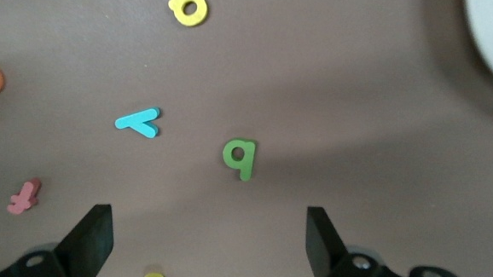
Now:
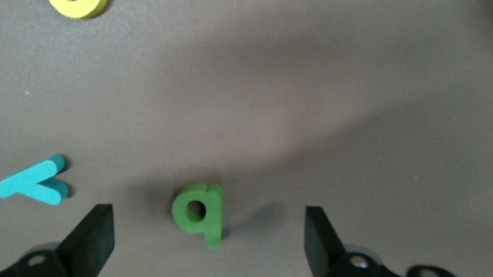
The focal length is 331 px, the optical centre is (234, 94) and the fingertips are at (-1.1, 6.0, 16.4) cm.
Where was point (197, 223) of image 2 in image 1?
[237, 162]
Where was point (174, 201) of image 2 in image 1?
[225, 146]
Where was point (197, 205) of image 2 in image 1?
[239, 150]
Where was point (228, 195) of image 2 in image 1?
[259, 148]
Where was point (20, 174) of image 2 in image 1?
[133, 115]
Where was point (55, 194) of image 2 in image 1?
[151, 131]
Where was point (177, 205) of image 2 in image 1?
[227, 149]
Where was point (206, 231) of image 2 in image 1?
[242, 168]
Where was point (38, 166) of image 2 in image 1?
[145, 112]
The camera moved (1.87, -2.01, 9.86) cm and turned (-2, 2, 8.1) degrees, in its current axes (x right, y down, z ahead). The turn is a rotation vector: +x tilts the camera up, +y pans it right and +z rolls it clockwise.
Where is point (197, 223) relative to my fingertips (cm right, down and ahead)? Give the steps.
Same point in image 1: (237, 162)
Lens distortion: small
With the camera's turn undone = (237, 162) rotated by (2, -2, -8.1) degrees = (234, 150)
Disparity in y = 150 - 223 = -73 px
Pixels from centre = 150 - 94 = 56 px
Depth = (focal length · move down - pixels from centre · move ahead) / disparity = (331 · (-2.01) - 56 · 9.86) / (-73) = (-665.31 - 552.16) / (-73) = -1217.47 / (-73) = 16.7 cm
Right of the camera = (x - centre x) · depth / focal length = (197 - 234) · 16.7 / 331 = -1.9 cm
Down from the camera = (y - centre y) · depth / focal length = (223 - 94) · 16.7 / 331 = 6.5 cm
Offset = (right, down, depth) - fingertips = (-1.9, 6.5, 16.7) - (-1.1, 6.0, 16.4) = (-0.8, 0.5, 0.3) cm
Would the fingertips close on that exact spot? yes
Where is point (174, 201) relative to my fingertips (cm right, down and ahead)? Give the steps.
Same point in image 1: (225, 146)
Lens distortion: small
With the camera's turn undone = (225, 146) rotated by (2, -2, -8.1) degrees = (220, 136)
Disparity in y = 136 - 201 = -65 px
Pixels from centre = 136 - 94 = 42 px
Depth = (focal length · move down - pixels from centre · move ahead) / disparity = (331 · (-2.01) - 42 · 9.86) / (-65) = (-665.31 - 414.12) / (-65) = -1079.43 / (-65) = 16.6 cm
Right of the camera = (x - centre x) · depth / focal length = (174 - 234) · 16.6 / 331 = -3.0 cm
Down from the camera = (y - centre y) · depth / focal length = (201 - 94) · 16.6 / 331 = 5.4 cm
Offset = (right, down, depth) - fingertips = (-3.0, 5.4, 16.6) - (-1.1, 6.0, 16.4) = (-1.9, -0.6, 0.2) cm
Would the fingertips close on that exact spot? yes
